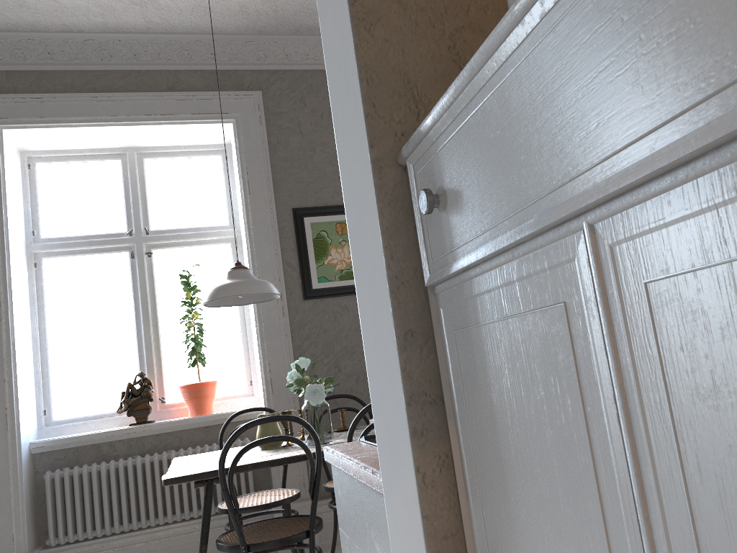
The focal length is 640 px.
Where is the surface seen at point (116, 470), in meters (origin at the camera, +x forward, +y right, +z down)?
(3.87, -1.69, 1.18)

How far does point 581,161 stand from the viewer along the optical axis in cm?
43

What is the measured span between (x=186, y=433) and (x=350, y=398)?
1.06 m

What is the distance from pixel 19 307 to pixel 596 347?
411 centimetres

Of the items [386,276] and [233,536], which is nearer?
[386,276]

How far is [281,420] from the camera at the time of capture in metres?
2.42

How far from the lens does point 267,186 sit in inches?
164

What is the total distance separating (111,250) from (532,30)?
168 inches

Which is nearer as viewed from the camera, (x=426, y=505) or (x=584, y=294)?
(x=584, y=294)

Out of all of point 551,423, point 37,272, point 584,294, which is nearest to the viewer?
point 584,294

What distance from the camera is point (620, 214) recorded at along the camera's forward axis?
408 mm

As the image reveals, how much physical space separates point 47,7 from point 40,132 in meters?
0.75

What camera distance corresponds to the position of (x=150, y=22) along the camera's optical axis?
12.8 ft

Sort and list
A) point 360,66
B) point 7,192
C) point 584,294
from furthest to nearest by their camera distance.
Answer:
point 7,192
point 360,66
point 584,294

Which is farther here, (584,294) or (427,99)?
(427,99)

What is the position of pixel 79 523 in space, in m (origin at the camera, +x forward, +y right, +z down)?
(3.67, -1.82, 1.42)

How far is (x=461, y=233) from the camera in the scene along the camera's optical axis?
0.64 meters

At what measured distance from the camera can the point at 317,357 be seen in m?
4.10

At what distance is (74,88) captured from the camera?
3983 mm

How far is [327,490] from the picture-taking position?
11.3 feet

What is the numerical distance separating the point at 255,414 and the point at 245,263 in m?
1.00

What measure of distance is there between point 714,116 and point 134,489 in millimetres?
4100

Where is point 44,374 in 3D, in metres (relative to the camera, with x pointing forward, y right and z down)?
(4.01, -2.21, 0.61)
